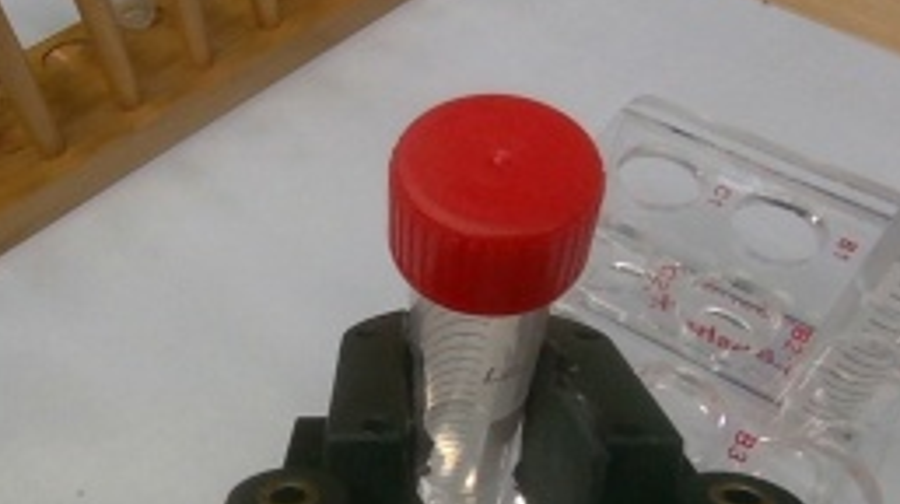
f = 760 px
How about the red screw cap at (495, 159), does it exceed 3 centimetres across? no
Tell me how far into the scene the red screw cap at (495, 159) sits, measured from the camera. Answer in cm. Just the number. 5.9
